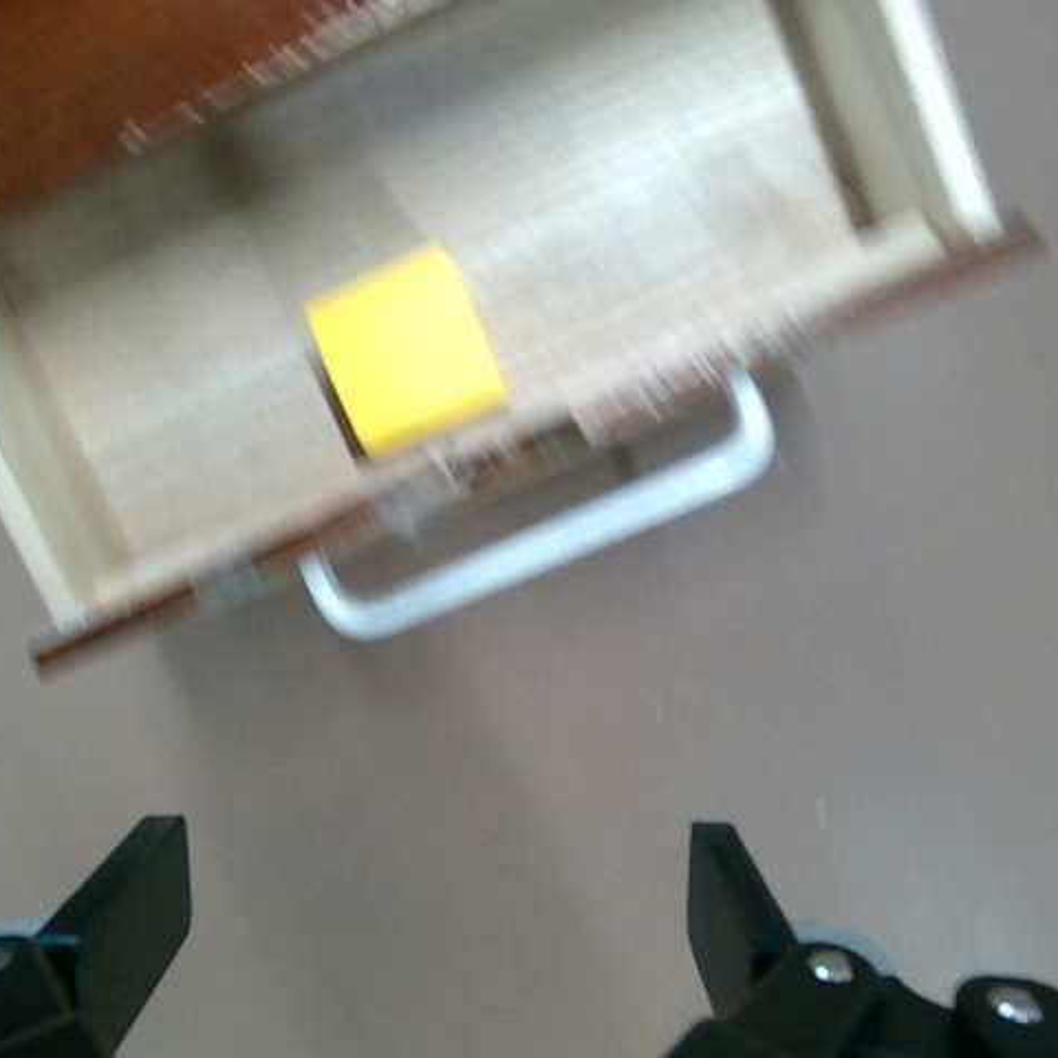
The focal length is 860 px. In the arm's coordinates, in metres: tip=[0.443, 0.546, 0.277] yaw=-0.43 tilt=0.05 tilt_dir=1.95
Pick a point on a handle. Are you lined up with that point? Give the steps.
Handle: pixel (730, 463)
Going straight down, the gripper lands at: (498, 604)
Gap right in the image ≈ 0.085 m
Gap up in the image ≈ 0.071 m
Image right, in the arm's axes = (cos(yaw), sin(yaw)) = (cos(-0.43), sin(-0.43)) = (0.909, -0.417)
Image up, in the arm's axes = (-sin(yaw), cos(yaw)) = (0.417, 0.909)
Move = gap right × image right + gap up × image up = 0.085 × (0.909, -0.417) + 0.071 × (0.417, 0.909) = (0.107, 0.029) m
New position = tip + move = (0.443, 0.546) + (0.107, 0.029) = (0.550, 0.575) m
Length of the move = √(0.107² + 0.029²) = 0.111 m
Lined up (within 0.02 m)? 0.111 ≥ 0.02, so no
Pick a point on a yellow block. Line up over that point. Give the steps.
Yellow block: pixel (402, 342)
Going straight down, the gripper lands at: (498, 604)
Gap right in the image ≈ -0.023 m
Gap up in the image ≈ 0.110 m
Image right, in the arm's axes = (cos(yaw), sin(yaw)) = (cos(-0.43), sin(-0.43)) = (0.909, -0.417)
Image up, in the arm's axes = (-sin(yaw), cos(yaw)) = (0.417, 0.909)
Move = gap right × image right + gap up × image up = -0.023 × (0.909, -0.417) + 0.110 × (0.417, 0.909) = (0.025, 0.110) m
New position = tip + move = (0.443, 0.546) + (0.025, 0.110) = (0.468, 0.656) m
Length of the move = √(0.025² + 0.110²) = 0.113 m
Lined up to begin with (within 0.02 m)? 0.113 ≥ 0.02, so no
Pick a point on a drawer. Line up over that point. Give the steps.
Drawer: pixel (671, 188)
Going straight down, the gripper lands at: (498, 604)
Gap right in the image ≈ 0.069 m
Gap up in the image ≈ 0.169 m
Image right, in the arm's axes = (cos(yaw), sin(yaw)) = (cos(-0.43), sin(-0.43)) = (0.909, -0.417)
Image up, in the arm's axes = (-sin(yaw), cos(yaw)) = (0.417, 0.909)
Move = gap right × image right + gap up × image up = 0.069 × (0.909, -0.417) + 0.169 × (0.417, 0.909) = (0.133, 0.125) m
New position = tip + move = (0.443, 0.546) + (0.133, 0.125) = (0.576, 0.671) m
Length of the move = √(0.133² + 0.125²) = 0.183 m
Lined up to begin with (within 0.02 m)? 0.183 ≥ 0.02, so no
